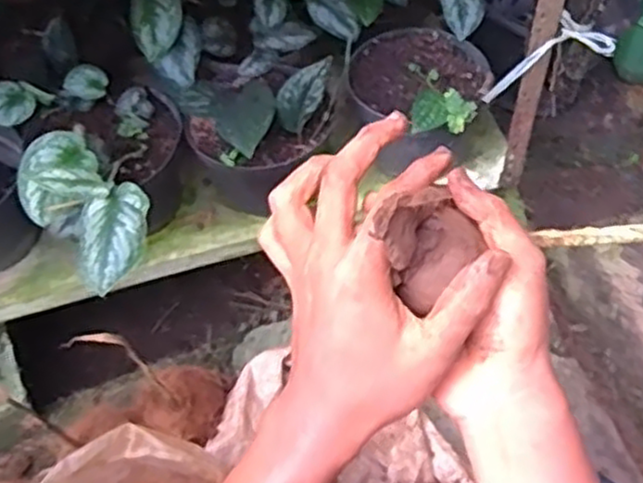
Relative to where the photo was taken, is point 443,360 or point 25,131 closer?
point 443,360

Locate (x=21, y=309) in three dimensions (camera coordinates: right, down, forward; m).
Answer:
(-0.346, 0.079, 0.920)

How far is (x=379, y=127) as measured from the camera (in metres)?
0.395

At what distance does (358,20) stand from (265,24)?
11.7 centimetres

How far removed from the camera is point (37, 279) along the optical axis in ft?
3.034

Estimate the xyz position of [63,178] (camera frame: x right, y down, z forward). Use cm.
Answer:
(-23.5, -5.9, 71.8)

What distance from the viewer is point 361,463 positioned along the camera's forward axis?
890 mm

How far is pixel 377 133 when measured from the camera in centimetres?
39.4

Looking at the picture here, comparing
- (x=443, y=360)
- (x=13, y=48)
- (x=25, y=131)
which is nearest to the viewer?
(x=443, y=360)

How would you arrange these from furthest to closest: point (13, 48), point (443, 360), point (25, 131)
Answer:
1. point (13, 48)
2. point (25, 131)
3. point (443, 360)

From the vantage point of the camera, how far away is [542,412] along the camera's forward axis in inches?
14.58

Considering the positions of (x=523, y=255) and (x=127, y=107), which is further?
(x=127, y=107)

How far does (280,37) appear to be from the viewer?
3.054ft

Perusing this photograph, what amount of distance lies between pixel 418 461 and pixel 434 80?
18.27 inches

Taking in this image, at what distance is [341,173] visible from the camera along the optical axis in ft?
1.262

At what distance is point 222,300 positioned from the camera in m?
1.005

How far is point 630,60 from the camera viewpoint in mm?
1194

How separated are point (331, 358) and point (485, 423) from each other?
0.088 meters

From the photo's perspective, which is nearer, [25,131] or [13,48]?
[25,131]

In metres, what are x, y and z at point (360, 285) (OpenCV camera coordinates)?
(0.021, 0.021, 0.363)

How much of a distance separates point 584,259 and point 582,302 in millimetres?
69

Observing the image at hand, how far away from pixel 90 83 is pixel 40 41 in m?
0.173

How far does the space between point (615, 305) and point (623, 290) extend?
0.082 feet
